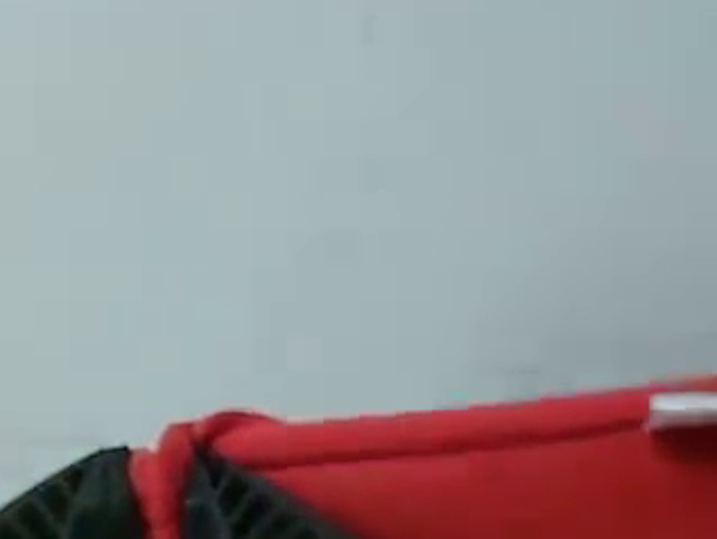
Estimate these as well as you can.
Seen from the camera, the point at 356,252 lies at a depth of 23.9 inches.
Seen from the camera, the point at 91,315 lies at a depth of 24.3 inches.
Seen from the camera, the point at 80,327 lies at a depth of 24.5 inches.
